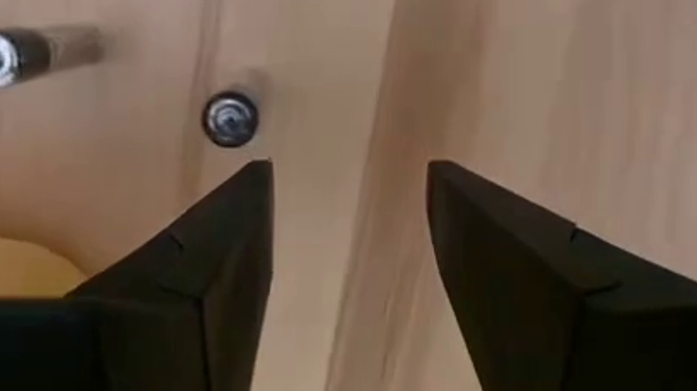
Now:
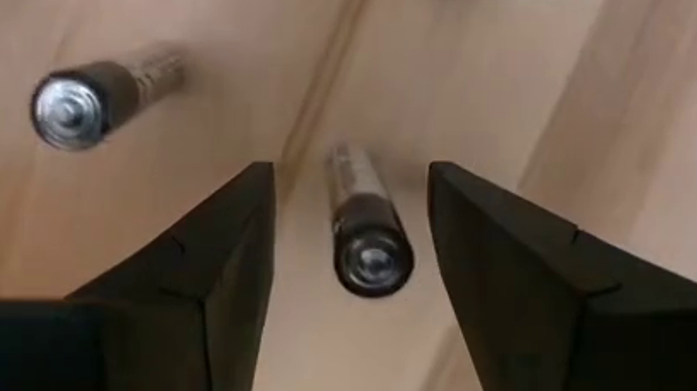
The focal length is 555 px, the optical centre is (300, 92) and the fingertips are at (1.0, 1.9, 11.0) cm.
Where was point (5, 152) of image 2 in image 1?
out of view
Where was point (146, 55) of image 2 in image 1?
[57, 26]
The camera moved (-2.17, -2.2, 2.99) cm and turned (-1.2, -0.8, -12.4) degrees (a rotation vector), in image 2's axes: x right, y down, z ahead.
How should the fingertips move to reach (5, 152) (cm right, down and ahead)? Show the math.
Same point in image 1: out of view, so can't triangulate
Depth ≈ 11.8 cm
Right of the camera = (x - centre x) * depth / focal length = (5 - 300) * 11.8 / 555 = -6.3 cm
Down from the camera = (y - centre y) * depth / focal length = (152 - 92) * 11.8 / 555 = 1.3 cm
Offset = (right, down, depth) - fingertips = (-6.3, 1.3, 11.8) - (1.0, 1.9, 11.0) = (-7.3, -0.6, 0.8) cm
Would closing now pinch that exact spot? no
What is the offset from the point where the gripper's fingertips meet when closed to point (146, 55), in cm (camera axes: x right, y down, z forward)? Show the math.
Same point in image 1: (57, 26)
Lens distortion: small
With the camera's turn undone = (57, 26) rotated by (1.2, 0.8, 12.4) degrees = (86, -35)
Disparity in y = -35 - 55 = -90 px
Pixels from centre = -35 - 92 = -127 px
Depth = (focal length * move down - pixels from centre * move ahead) / disparity = (555 * (-2.2) - (-127) * 2.99) / (-90) = (-1221 - (-379.73)) / (-90) = -841.27 / (-90) = 9.3 cm
Right of the camera = (x - centre x) * depth / focal length = (146 - 300) * 9.3 / 555 = -2.6 cm
Down from the camera = (y - centre y) * depth / focal length = (55 - 92) * 9.3 / 555 = -0.6 cm
Offset = (right, down, depth) - fingertips = (-2.6, -0.6, 9.3) - (1.0, 1.9, 11.0) = (-3.6, -2.5, -1.7) cm
Would closing now pinch that exact spot? no
